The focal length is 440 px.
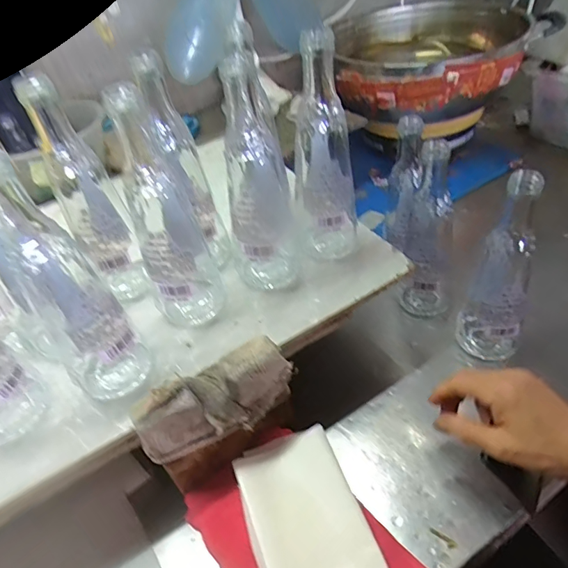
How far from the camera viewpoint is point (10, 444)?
0.364m

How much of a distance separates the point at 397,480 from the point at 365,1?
3.183ft

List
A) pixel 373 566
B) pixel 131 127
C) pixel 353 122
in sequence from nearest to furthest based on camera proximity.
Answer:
pixel 373 566
pixel 131 127
pixel 353 122

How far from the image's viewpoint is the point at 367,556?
0.331 meters

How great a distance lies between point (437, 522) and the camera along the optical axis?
38.6cm

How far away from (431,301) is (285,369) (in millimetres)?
259

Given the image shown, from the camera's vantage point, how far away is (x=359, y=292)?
1.455ft

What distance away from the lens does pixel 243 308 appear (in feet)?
1.453

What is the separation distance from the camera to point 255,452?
389 mm

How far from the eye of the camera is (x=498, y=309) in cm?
45.3

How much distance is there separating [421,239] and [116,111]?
33.0 centimetres

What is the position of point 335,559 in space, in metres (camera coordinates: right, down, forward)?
(0.039, 0.206, 0.332)

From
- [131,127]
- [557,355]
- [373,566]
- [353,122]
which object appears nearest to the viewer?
[373,566]

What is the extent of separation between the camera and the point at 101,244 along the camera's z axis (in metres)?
0.414

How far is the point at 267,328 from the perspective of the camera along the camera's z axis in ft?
1.386

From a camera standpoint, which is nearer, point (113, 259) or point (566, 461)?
point (566, 461)

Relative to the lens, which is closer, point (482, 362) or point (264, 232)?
point (264, 232)

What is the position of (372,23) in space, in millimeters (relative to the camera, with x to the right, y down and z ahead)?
(160, -469, 799)

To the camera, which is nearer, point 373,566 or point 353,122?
point 373,566

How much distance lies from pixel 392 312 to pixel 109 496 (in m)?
0.384

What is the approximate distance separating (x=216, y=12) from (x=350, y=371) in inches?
21.55

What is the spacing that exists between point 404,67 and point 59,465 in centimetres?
65.1

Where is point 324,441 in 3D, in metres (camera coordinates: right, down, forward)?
(0.035, 0.137, 0.387)
